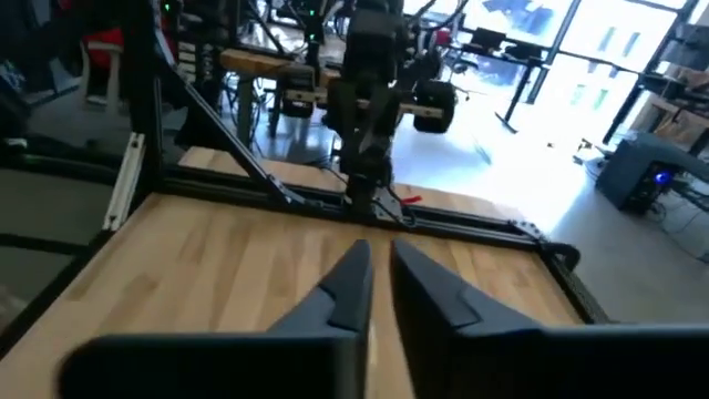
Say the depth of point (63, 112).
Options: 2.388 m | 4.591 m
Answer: 2.388 m
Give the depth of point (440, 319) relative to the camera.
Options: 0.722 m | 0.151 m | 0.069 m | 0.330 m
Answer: 0.069 m
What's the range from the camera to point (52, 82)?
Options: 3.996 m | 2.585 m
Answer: 2.585 m
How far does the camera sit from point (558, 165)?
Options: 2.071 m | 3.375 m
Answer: 3.375 m
